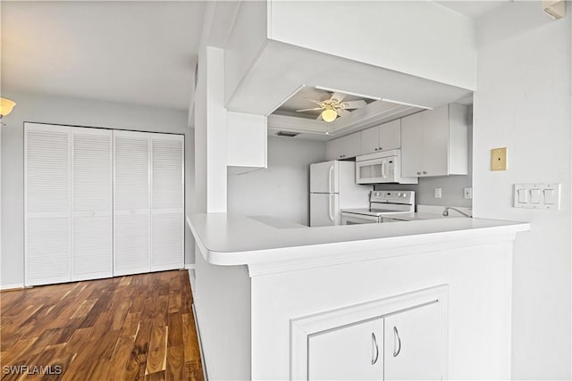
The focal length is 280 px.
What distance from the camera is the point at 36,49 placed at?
241 centimetres

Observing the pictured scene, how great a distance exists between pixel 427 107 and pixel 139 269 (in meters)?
4.13

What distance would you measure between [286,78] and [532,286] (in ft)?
5.74

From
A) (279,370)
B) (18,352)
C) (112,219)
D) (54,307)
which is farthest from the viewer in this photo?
(112,219)

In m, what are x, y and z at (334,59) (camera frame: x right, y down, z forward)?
(0.24, -0.65, 1.36)

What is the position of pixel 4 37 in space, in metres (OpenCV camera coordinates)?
(-2.28, -1.23, 2.22)

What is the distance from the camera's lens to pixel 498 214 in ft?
5.33

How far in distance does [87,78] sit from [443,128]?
3.75m

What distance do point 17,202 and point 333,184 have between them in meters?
4.08

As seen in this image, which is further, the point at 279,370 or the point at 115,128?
the point at 115,128

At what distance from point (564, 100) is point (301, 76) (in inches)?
51.0

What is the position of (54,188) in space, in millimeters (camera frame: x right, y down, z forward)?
(-3002, -23, 3578)

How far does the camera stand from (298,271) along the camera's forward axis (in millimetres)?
897

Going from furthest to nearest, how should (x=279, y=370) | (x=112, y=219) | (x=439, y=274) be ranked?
(x=112, y=219) > (x=439, y=274) > (x=279, y=370)

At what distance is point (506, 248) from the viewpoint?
56.2 inches

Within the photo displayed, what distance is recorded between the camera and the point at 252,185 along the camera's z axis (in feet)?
14.3

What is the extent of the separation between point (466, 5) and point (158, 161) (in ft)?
12.8

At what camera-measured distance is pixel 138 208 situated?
3.97 m

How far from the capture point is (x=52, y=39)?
2264 mm

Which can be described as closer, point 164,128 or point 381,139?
point 381,139

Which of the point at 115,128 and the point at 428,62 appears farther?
the point at 115,128

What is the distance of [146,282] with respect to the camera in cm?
366

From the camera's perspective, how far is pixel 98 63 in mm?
2684
